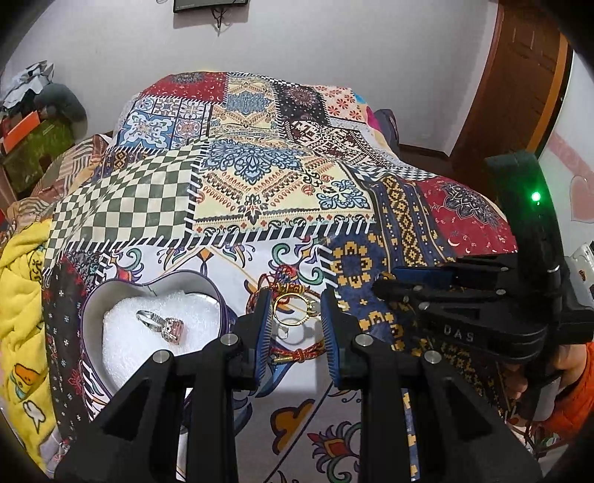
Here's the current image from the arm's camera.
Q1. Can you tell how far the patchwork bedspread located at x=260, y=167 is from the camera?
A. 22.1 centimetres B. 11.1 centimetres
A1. A

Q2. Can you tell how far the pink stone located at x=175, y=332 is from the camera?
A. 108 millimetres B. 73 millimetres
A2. A

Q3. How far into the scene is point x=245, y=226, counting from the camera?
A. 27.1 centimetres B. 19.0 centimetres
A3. B

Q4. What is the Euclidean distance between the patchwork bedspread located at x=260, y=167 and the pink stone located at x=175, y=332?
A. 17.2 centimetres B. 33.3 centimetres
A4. A

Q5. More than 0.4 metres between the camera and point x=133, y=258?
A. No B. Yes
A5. A

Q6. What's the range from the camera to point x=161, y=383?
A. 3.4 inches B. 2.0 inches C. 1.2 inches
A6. B

